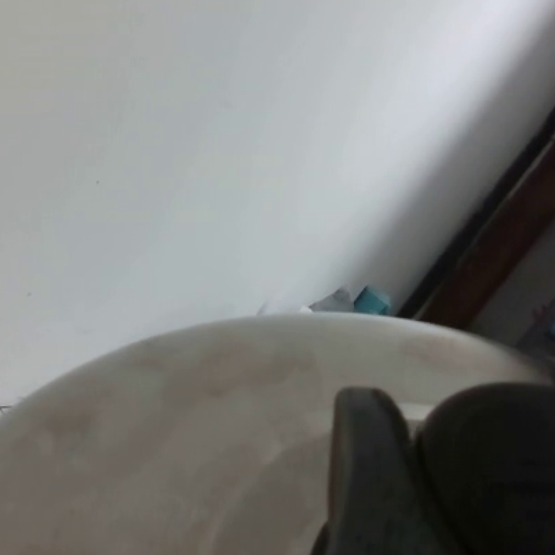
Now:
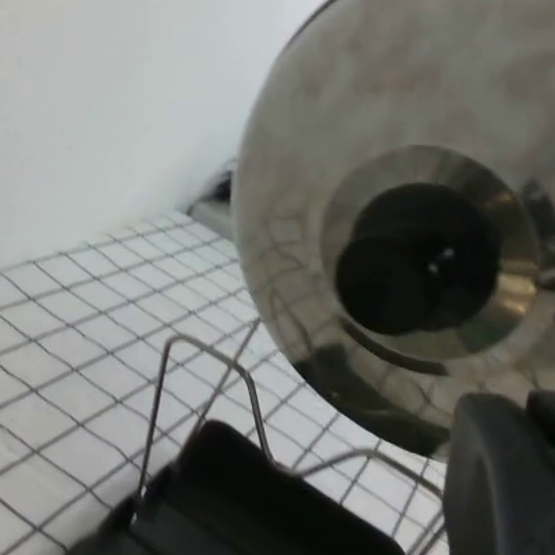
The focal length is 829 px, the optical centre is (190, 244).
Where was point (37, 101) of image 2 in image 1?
[3, 245]
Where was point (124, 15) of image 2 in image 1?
[109, 181]
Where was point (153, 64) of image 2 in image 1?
[129, 232]
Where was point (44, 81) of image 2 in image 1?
[14, 227]
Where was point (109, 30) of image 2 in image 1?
[90, 192]
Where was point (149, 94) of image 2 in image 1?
[120, 261]
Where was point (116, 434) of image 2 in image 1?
out of view
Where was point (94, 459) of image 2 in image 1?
out of view
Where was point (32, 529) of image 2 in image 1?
out of view
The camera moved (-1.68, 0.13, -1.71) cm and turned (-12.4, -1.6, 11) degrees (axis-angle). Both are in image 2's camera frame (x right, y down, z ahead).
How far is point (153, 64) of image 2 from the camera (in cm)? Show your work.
Same point in image 1: (129, 232)
Lens distortion: small
Without the rotation = (129, 232) rotated by (12.4, 1.6, -11) degrees = (132, 61)
Parallax in x = 132 - 153 = -21 px
Pixels from centre = 132 - 190 = -58 px
Depth = (focal length * move right - pixels from centre * move ahead) / parallax = (829 * (-1.68) - (-58) * (-1.71)) / (-21) = (-1392.72 - 99.18) / (-21) = -1491.9 / (-21) = 71.0 cm
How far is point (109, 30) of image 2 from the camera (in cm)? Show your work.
Same point in image 1: (90, 192)
Lens distortion: small
Without the rotation = (90, 192) rotated by (12.4, 1.6, -11) degrees = (84, 27)
Parallax in x = 84 - 109 = -25 px
Pixels from centre = 84 - 190 = -106 px
Depth = (focal length * move right - pixels from centre * move ahead) / parallax = (829 * (-1.68) - (-106) * (-1.71)) / (-25) = (-1392.72 - 181.26) / (-25) = -1573.98 / (-25) = 63.0 cm
